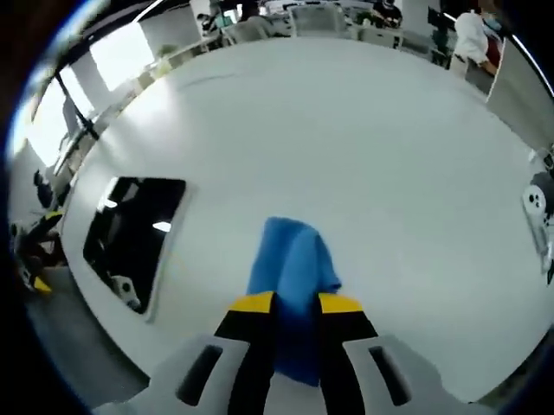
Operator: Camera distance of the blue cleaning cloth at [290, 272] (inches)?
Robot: About 4 inches.
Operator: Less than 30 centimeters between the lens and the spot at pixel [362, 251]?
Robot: yep
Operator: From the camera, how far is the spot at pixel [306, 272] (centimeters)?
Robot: Roughly 11 centimeters from the viewpoint.
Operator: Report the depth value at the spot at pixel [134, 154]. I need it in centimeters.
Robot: 24 centimeters.
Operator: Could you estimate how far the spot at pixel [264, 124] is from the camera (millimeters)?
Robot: Looks like 219 millimeters.
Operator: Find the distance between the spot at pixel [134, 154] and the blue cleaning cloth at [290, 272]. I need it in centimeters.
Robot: 35 centimeters
